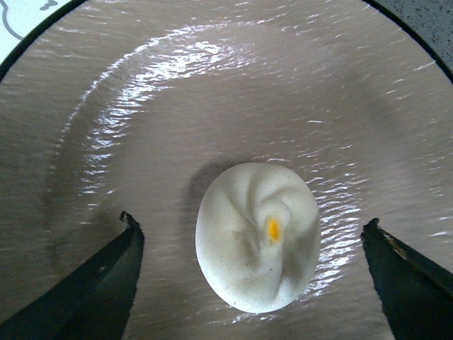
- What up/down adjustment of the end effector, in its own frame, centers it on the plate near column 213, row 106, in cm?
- Shift 3.2 cm up.
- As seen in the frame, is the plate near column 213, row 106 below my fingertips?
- No.
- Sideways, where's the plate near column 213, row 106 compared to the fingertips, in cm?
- Roughly 1.4 cm left.
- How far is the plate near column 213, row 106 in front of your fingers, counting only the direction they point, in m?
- The plate near column 213, row 106 is 0.047 m ahead.
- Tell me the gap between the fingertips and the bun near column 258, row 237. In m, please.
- About 0.006 m from the bun near column 258, row 237.
